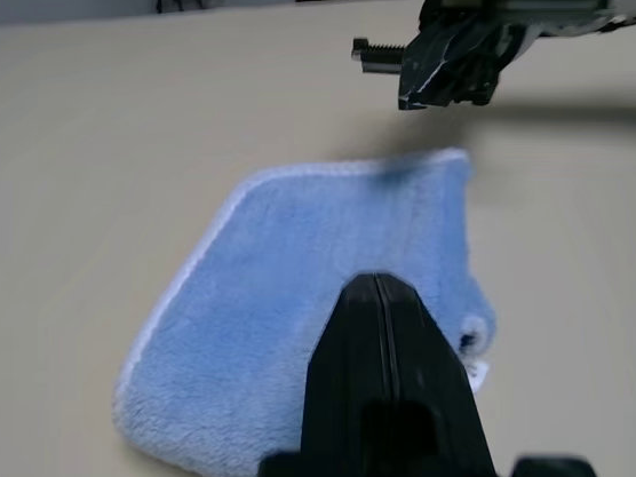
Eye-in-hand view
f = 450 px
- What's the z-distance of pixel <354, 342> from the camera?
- The camera sees pixel <354, 342> at a depth of 8.9 cm.
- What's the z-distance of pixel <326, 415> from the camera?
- The camera sees pixel <326, 415> at a depth of 7.8 cm.
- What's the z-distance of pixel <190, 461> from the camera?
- The camera sees pixel <190, 461> at a depth of 16.0 cm.
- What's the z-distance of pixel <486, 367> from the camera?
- The camera sees pixel <486, 367> at a depth of 18.5 cm.
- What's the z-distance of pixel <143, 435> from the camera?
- The camera sees pixel <143, 435> at a depth of 16.8 cm.
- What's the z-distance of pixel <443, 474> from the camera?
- The camera sees pixel <443, 474> at a depth of 6.2 cm.
